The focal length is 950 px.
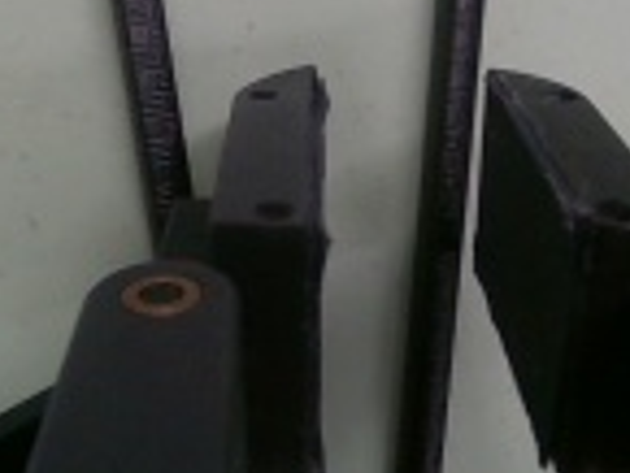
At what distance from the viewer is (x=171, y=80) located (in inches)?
4.09

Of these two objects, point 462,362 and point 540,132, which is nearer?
point 540,132

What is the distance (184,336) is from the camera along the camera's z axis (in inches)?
2.62

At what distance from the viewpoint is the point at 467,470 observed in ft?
0.384

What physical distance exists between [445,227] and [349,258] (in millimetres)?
13

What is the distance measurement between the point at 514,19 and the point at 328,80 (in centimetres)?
2.8

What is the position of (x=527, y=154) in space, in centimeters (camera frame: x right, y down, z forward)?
(1.9, -0.7, 8.3)

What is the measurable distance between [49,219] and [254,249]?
3.4 centimetres

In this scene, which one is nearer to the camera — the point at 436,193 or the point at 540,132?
the point at 540,132

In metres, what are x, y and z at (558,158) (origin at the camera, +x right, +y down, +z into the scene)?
(0.021, -0.007, 0.081)

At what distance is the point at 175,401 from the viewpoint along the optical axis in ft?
0.199

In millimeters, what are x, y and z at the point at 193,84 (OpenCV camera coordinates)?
(-14, -17, 105)

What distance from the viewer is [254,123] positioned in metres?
0.086

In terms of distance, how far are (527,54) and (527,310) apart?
0.049 m

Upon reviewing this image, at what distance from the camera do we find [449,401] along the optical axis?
4.58 inches

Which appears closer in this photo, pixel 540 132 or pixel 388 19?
pixel 540 132

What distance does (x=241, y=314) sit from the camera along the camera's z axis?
0.070 meters

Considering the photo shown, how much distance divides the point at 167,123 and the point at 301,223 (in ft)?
0.116

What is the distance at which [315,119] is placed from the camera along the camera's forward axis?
0.298 feet

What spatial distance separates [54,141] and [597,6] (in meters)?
0.075

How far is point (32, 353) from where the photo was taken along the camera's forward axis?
99 millimetres
